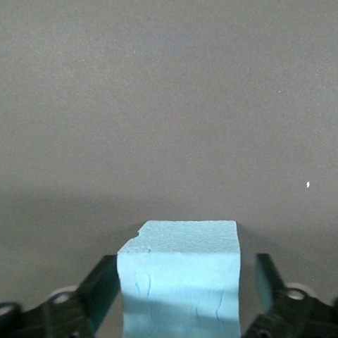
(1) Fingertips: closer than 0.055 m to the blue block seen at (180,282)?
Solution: Yes.
